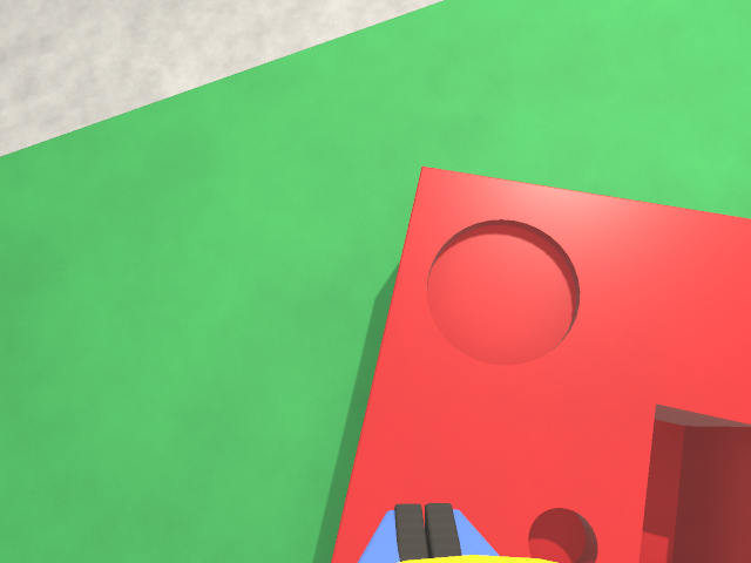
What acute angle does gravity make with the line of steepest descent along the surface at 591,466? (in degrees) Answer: about 90°
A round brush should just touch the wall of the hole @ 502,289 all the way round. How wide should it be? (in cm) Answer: about 5cm
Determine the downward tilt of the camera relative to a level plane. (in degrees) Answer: about 74°
